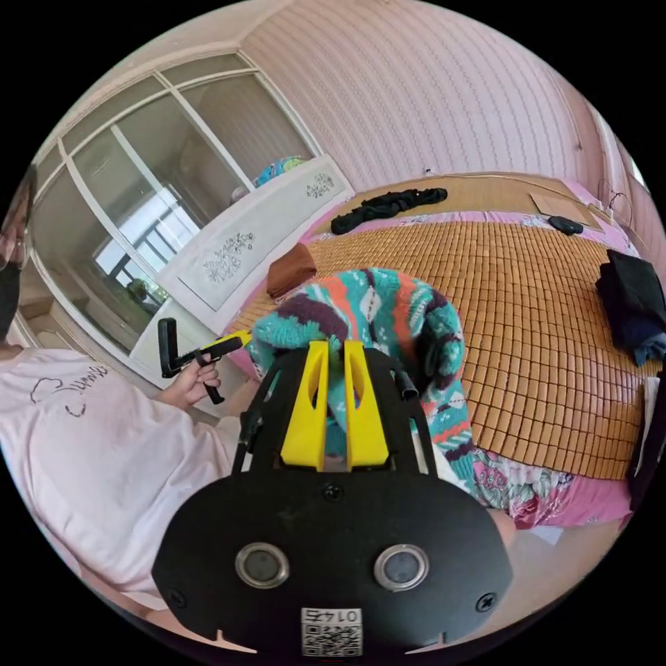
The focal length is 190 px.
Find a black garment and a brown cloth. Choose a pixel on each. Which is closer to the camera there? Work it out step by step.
Black garment: at (385, 207), depth ≈ 99.1 cm
Brown cloth: at (290, 271), depth ≈ 86.0 cm
Compare the depths: 86.0 < 99.1
Closer to the camera: brown cloth
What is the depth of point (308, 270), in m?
0.846
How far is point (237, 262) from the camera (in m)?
1.127
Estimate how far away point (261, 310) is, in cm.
97.9
